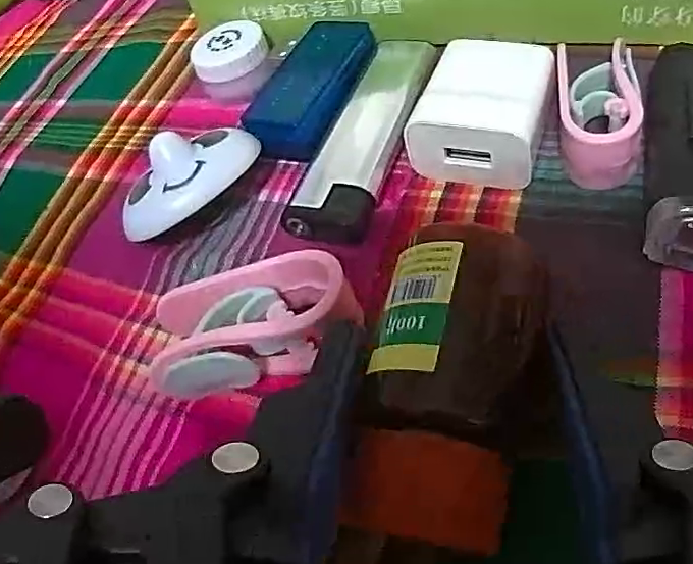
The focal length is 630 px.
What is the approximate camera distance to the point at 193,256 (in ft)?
0.554

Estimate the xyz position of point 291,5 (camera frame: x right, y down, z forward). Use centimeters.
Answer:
(-2.1, -9.2, 19.7)

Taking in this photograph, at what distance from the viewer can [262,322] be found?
0.428 feet

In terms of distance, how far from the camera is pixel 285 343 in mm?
130

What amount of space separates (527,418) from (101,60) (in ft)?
0.789

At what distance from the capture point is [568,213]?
14.6 cm

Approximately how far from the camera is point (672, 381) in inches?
4.52

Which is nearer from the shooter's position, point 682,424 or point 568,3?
point 682,424

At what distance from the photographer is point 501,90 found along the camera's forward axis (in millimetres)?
150

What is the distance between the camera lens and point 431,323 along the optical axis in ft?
0.340

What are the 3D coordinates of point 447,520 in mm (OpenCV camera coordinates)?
(15, 39, 95)

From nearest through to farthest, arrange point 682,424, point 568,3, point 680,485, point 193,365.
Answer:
point 680,485
point 682,424
point 193,365
point 568,3

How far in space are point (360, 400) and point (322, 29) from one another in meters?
0.137

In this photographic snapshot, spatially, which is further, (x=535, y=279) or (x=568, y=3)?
(x=568, y=3)

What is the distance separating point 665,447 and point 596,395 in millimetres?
16

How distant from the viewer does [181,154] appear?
15.9 cm

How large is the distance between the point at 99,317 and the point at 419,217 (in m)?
0.092

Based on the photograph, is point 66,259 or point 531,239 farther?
point 66,259

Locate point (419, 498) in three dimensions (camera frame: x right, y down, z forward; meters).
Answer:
(0.011, 0.035, 0.096)

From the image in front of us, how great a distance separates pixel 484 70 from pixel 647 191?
55mm

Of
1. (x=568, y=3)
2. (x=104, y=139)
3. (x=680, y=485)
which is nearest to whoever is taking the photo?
(x=680, y=485)

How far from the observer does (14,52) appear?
0.295 m
